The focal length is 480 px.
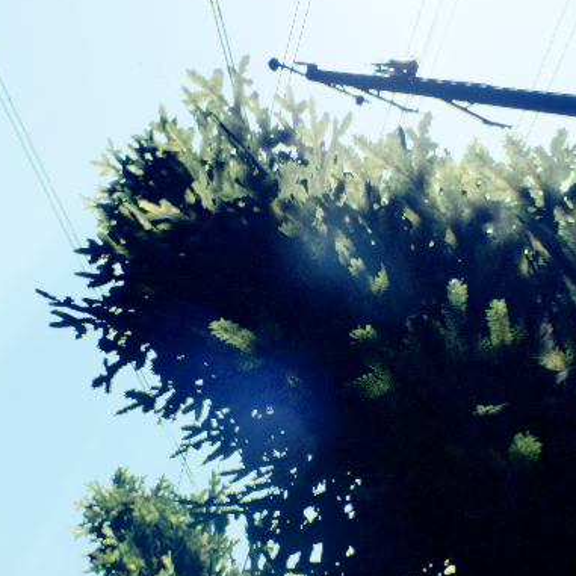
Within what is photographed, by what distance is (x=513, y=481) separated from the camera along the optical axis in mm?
1735

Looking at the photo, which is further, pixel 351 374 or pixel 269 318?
pixel 351 374

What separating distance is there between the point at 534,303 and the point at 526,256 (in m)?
0.39

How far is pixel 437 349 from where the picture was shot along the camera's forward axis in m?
2.41

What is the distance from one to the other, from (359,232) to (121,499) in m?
7.45

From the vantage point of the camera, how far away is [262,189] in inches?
160

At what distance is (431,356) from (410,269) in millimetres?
687

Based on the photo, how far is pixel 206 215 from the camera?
4185 millimetres

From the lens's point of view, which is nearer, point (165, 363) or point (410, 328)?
point (410, 328)

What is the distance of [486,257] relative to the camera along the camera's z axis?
3.31 m

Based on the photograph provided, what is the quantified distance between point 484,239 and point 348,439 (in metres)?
1.62

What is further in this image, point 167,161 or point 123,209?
point 167,161

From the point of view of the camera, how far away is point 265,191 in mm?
4059

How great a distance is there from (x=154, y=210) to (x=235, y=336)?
202 cm

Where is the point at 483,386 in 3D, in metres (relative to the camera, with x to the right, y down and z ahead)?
(0.95, 0.48, 2.30)

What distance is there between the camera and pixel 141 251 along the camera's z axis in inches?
174

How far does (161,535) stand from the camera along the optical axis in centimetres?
721

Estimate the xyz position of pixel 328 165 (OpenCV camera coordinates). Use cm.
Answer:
(32, -97, 389)

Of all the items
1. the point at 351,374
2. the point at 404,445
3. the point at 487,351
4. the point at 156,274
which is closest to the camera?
the point at 404,445

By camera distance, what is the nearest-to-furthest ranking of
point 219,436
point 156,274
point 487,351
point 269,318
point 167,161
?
point 487,351 → point 269,318 → point 156,274 → point 219,436 → point 167,161

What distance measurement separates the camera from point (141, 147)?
579 cm

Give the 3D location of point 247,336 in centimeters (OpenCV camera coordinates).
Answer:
(-22, 26, 258)

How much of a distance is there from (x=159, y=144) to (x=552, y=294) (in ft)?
16.7
